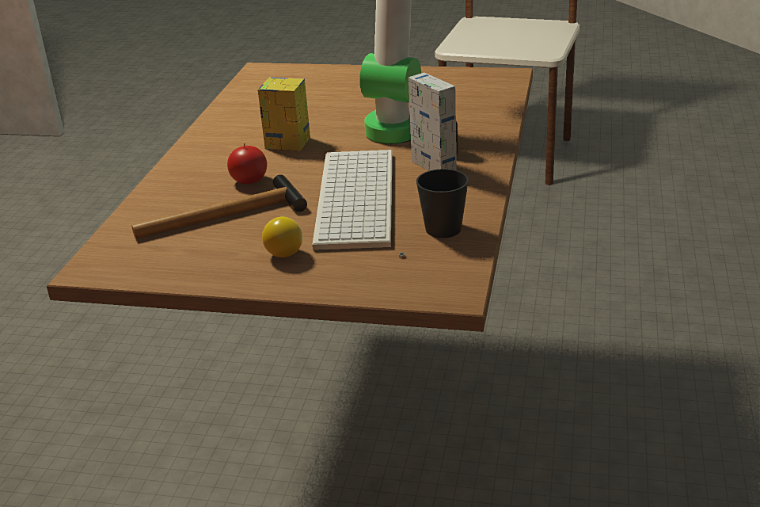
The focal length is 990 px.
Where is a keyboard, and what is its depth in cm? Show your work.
Pixel: (355, 201)
Edge pixels: (319, 199), (391, 200)
Size in the image = √((391 - 319)² + (200 - 199)²) = 72 px
Actual size ≈ 12.9 cm
Depth = focal length · actual size / size in the image = 990 · 12.9 / 72 = 177.4 cm
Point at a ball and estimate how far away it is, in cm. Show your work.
Pixel: (282, 237)
Edge pixels: (262, 237), (302, 237)
Size in the image = 302 - 262 = 40 px
Actual size ≈ 6.5 cm
Depth = focal length · actual size / size in the image = 990 · 6.5 / 40 = 160.9 cm
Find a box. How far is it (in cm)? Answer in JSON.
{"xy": [432, 122], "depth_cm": 180.7}
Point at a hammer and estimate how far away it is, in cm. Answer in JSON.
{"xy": [225, 208], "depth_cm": 174.3}
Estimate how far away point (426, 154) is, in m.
1.86
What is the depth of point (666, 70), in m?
4.35
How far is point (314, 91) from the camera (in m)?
2.26
